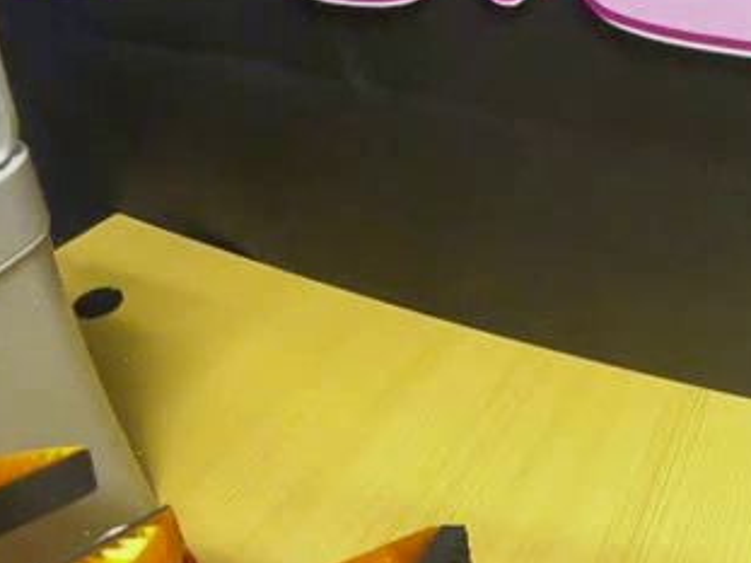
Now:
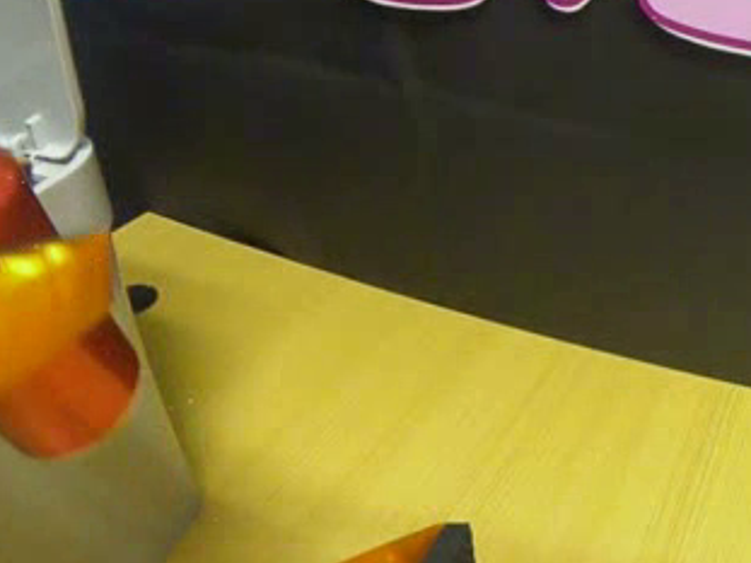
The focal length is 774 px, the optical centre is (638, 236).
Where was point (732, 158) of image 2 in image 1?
[686, 155]
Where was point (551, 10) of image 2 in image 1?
[492, 5]
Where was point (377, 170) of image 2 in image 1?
[333, 170]
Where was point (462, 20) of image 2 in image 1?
[405, 16]
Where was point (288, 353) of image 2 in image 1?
[247, 357]
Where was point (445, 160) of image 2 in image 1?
[398, 160]
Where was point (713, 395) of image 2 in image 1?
[678, 398]
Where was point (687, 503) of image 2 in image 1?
[646, 512]
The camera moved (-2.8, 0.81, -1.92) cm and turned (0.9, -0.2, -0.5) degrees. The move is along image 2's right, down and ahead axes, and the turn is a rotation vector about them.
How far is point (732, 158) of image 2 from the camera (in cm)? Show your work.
Same point in image 1: (686, 155)
Lens distortion: too large to triangulate
Depth ≈ 48.6 cm
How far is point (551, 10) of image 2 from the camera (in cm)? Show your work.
Same point in image 1: (492, 5)
Lens distortion: too large to triangulate
Depth ≈ 45.5 cm
